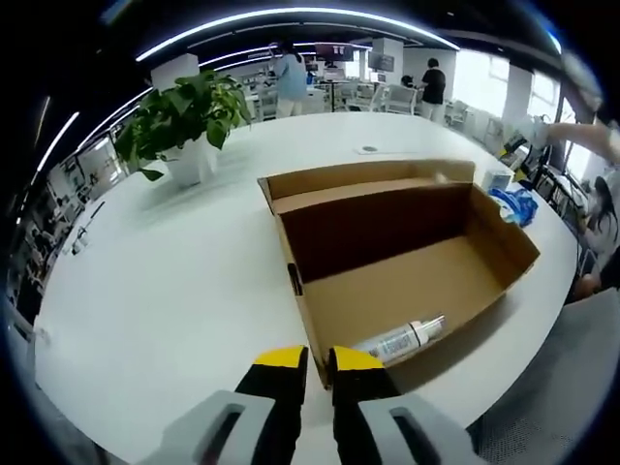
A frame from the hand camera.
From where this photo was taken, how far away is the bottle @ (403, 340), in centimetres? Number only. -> 16.3
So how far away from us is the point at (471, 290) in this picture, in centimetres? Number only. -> 21.8
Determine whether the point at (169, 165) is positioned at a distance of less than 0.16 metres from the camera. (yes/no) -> no
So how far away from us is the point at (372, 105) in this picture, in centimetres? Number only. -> 197.3
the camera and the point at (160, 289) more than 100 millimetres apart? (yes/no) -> yes
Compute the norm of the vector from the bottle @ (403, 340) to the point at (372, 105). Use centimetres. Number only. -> 267.9
